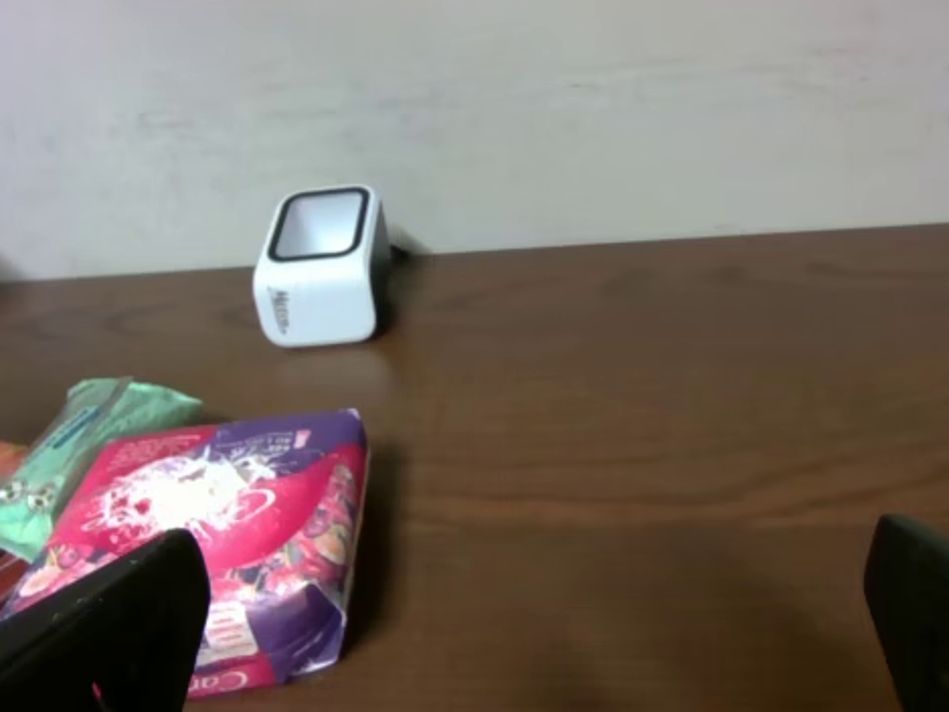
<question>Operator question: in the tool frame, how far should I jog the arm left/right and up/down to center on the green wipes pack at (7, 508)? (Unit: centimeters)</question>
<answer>Shift 23.6 cm left and 11.9 cm down.</answer>
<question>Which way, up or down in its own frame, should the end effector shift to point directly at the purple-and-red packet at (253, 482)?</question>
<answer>Move down.</answer>
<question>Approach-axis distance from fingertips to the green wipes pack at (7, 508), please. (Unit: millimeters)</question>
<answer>Roughly 164 mm.</answer>
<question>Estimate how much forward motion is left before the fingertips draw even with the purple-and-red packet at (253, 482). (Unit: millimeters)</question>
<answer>That'd be 154 mm.</answer>
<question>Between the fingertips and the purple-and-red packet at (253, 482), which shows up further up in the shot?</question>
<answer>In the shot, the purple-and-red packet at (253, 482) appears further up.</answer>
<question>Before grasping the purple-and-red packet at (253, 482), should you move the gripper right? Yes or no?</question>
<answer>No</answer>
